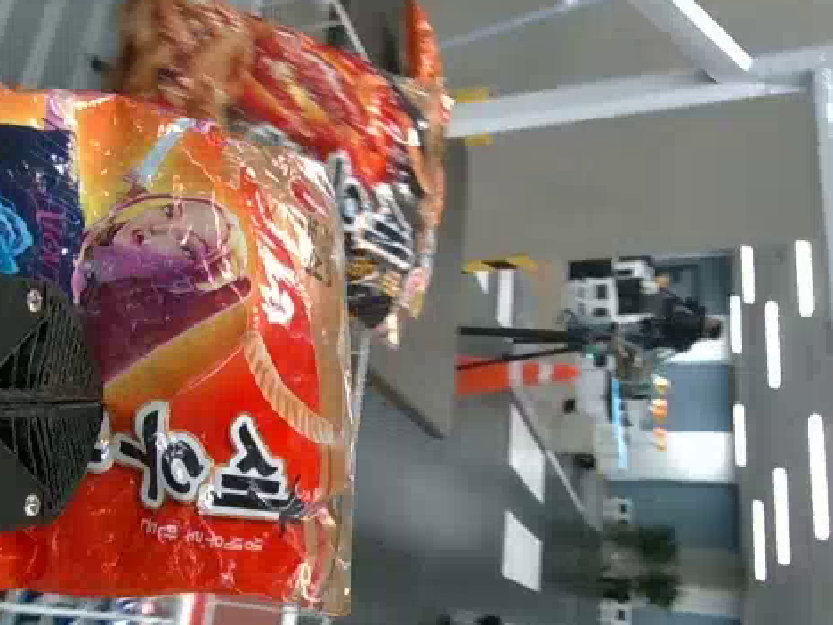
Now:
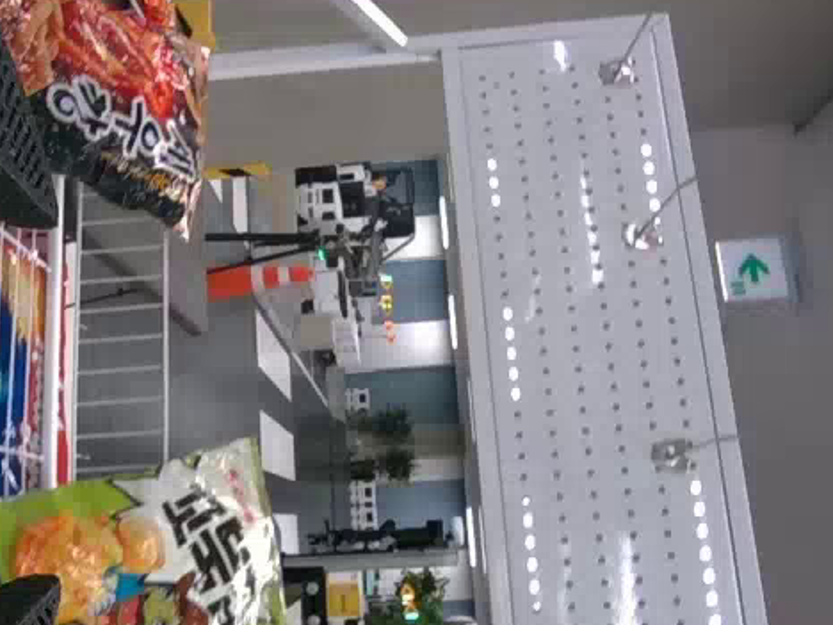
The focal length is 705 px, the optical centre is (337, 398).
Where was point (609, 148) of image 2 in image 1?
out of view
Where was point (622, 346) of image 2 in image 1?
out of view
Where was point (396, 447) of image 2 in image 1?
[658, 569]
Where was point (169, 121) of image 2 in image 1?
[381, 186]
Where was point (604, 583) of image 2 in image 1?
out of view
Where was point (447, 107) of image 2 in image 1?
[821, 157]
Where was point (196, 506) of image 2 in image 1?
out of view
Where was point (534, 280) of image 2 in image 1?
out of view
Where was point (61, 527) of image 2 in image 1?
out of view
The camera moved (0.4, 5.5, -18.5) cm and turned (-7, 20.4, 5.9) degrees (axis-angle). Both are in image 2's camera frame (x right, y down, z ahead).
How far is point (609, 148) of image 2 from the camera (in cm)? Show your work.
Match in image 1: out of view, so can't triangulate
Depth by eye ≈ 57.3 cm
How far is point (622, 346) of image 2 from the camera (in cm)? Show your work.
Match in image 1: out of view, so can't triangulate
Depth by eye ≈ 54.2 cm
